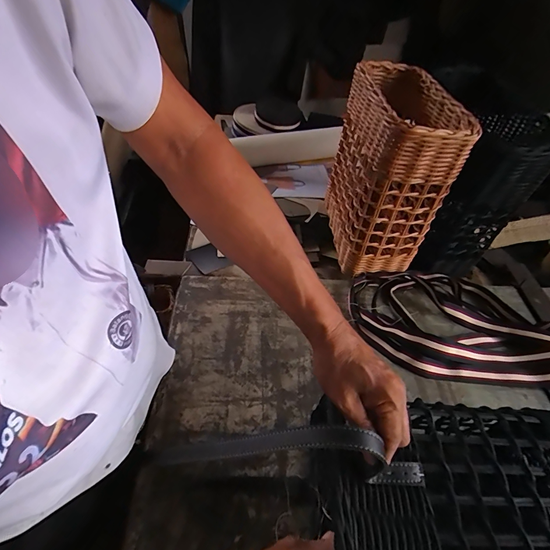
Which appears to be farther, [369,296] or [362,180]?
[369,296]

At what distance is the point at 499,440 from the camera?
346 millimetres

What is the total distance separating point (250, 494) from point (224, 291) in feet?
1.035

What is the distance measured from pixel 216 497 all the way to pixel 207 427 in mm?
80

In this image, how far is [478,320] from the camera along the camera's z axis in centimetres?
61.5

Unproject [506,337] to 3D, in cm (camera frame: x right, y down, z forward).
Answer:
(40.9, 11.0, 59.7)

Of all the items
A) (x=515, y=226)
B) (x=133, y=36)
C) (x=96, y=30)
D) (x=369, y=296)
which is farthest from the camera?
(x=515, y=226)

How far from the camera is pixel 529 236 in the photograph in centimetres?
82.3

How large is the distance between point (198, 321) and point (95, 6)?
0.426 m

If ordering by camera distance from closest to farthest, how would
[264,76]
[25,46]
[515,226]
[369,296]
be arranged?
1. [25,46]
2. [369,296]
3. [515,226]
4. [264,76]

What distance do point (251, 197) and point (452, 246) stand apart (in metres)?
0.467

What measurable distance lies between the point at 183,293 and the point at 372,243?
1.118 ft

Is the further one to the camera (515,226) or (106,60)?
(515,226)

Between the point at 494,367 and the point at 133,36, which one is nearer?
the point at 133,36

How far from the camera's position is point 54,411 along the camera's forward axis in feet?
0.745

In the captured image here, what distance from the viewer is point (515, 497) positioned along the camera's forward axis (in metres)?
0.309

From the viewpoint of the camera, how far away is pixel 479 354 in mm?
564

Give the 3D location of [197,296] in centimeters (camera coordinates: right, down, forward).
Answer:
(-13.7, 3.8, 59.4)

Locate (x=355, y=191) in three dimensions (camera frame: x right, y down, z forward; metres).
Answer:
(0.135, -0.140, 0.570)

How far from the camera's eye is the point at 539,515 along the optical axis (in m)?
0.301

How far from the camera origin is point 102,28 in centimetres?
21.8

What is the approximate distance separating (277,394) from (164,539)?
20.8 cm

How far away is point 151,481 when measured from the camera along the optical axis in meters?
0.401
